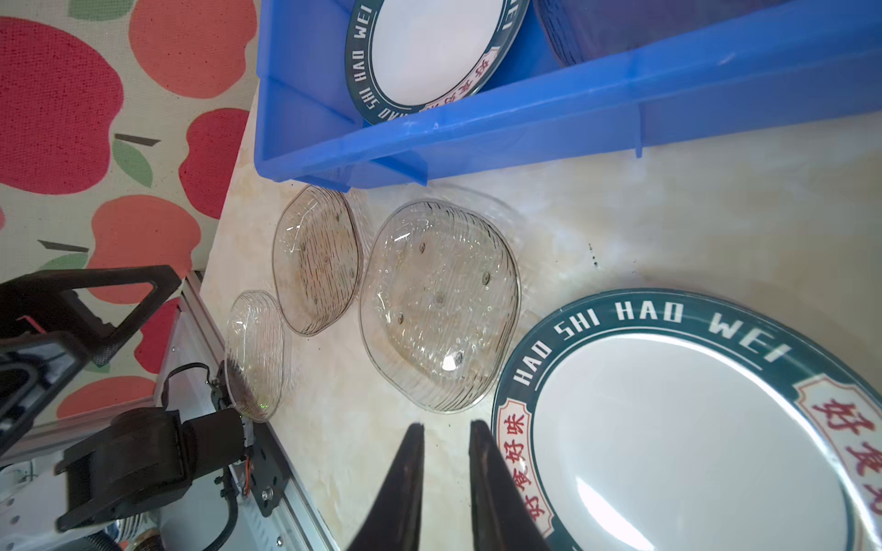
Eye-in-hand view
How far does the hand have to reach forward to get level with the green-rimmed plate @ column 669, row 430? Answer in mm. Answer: 48 mm
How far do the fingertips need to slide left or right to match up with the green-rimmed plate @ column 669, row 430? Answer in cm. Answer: 12.2 cm to the right
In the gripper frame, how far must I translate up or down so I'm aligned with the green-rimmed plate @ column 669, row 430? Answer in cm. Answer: 6.3 cm down
